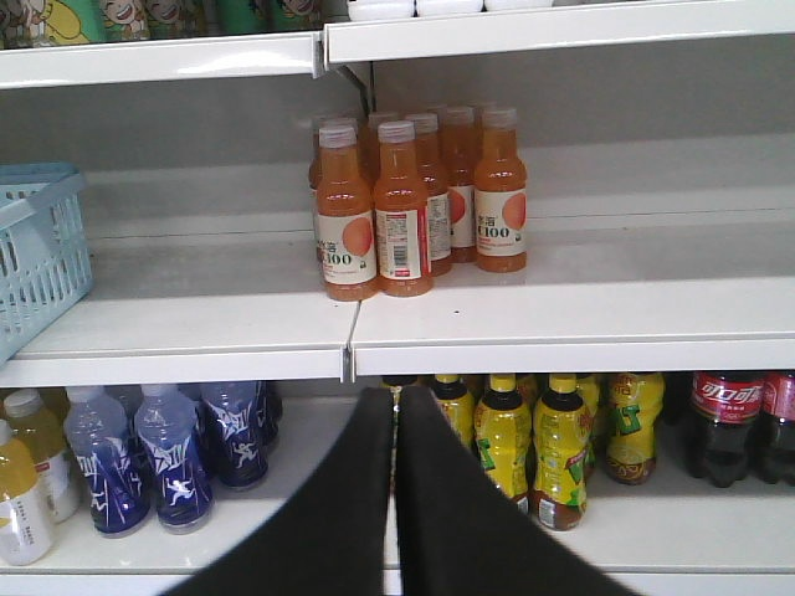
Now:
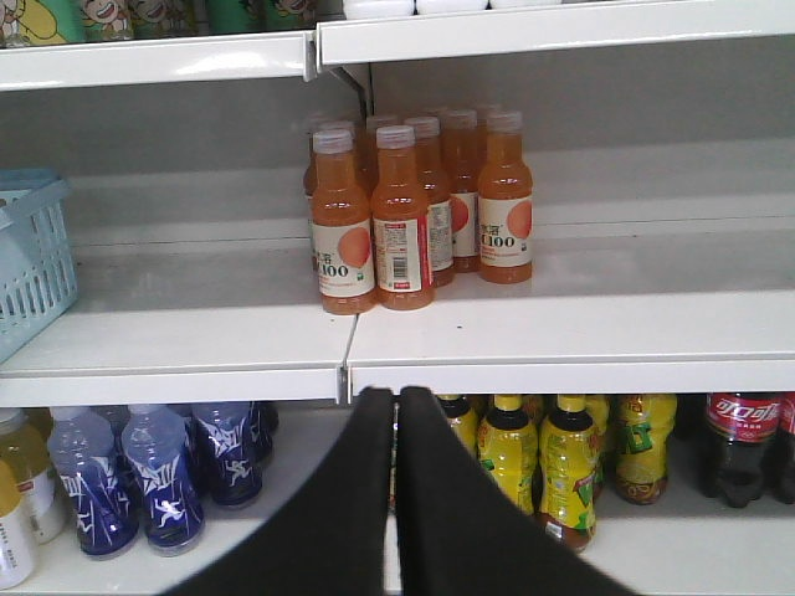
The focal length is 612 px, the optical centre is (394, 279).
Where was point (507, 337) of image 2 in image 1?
[502, 320]
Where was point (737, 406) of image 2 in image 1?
[721, 389]
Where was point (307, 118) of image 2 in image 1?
[312, 115]
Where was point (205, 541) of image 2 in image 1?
[214, 520]
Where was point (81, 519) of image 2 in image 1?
[95, 498]
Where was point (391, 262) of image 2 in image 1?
[392, 251]
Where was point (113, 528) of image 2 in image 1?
[126, 506]
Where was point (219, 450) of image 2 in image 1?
[227, 432]
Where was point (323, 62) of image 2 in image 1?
[330, 61]
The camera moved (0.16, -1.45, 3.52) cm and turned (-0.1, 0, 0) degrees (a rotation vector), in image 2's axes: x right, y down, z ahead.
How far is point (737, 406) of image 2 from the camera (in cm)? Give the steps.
In image 1: (721, 389)
Lens distortion: small
With the camera's turn undone = (721, 389) rotated by (0.1, 0, 0) degrees = (721, 388)
Shift in y = 388 - 406 = -18 px
Pixels from centre = 388 - 279 = 109 px
Depth = (focal length · move down - pixels from centre · move ahead) / shift = (612 · (-1.45) - 109 · 3.52) / (-18) = (-887.4 - 383.68) / (-18) = -1271.08 / (-18) = 70.6 cm
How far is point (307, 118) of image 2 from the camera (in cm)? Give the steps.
In image 1: (312, 115)
Lens distortion: small
With the camera's turn undone = (312, 115) rotated by (0.1, 0, 0) degrees = (312, 114)
Shift in x = 312 - 307 = 5 px, too small to triangulate
Depth by eye ≈ 84.3 cm
